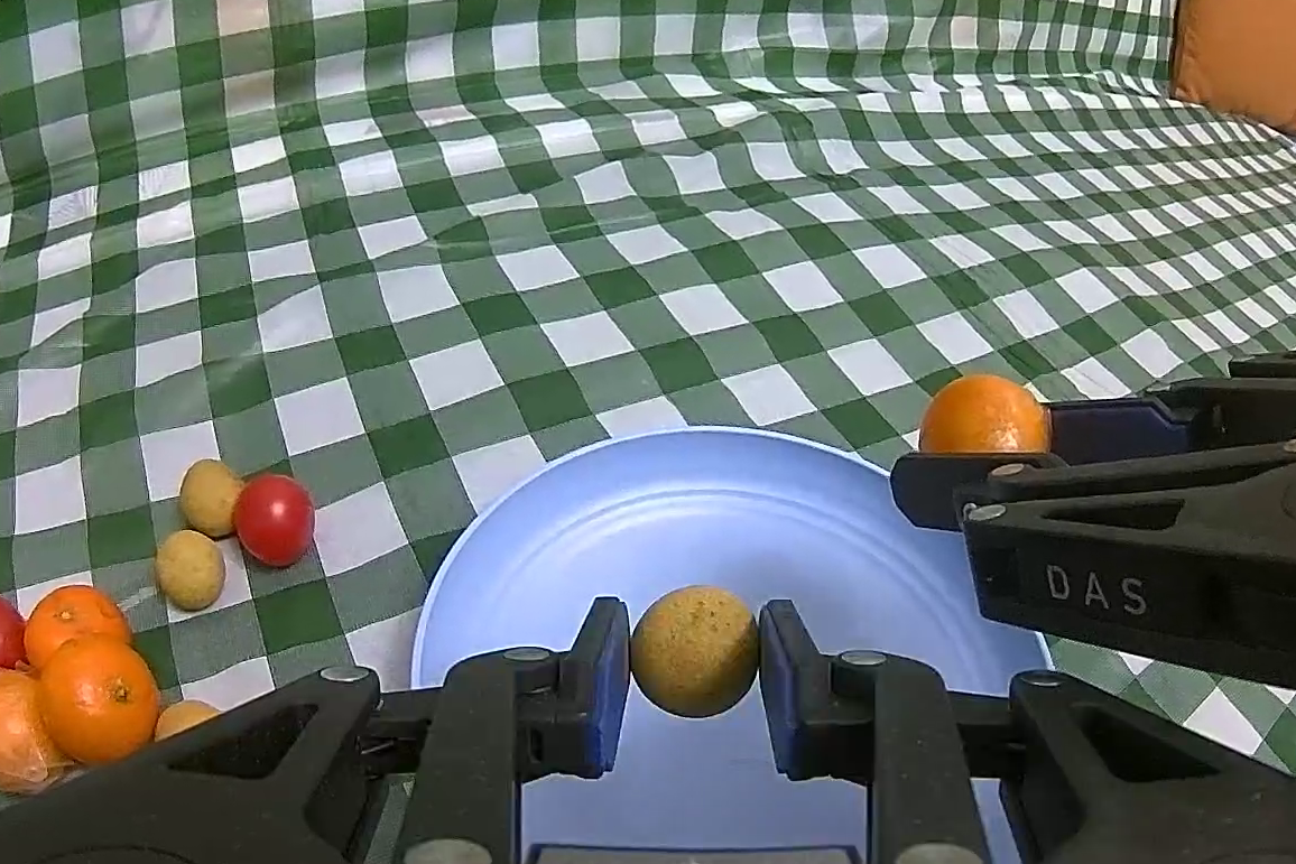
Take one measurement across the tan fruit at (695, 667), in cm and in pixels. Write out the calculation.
True size: about 2.3 cm
Endpoints: (695, 585), (695, 718)
Apparent size = 718 - 585 = 133 px
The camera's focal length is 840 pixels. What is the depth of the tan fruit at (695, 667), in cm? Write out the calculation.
Distance from the camera = focal length * true size / apparent size = 840 * 2.3 / 133 = 14.5 cm
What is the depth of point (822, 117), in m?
0.547
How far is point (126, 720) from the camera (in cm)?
18.0
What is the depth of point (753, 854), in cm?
6.2
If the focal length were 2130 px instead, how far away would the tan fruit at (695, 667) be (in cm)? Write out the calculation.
Distance from the camera = focal length * true size / apparent size = 2130 * 2.3 / 133 = 36.8 cm
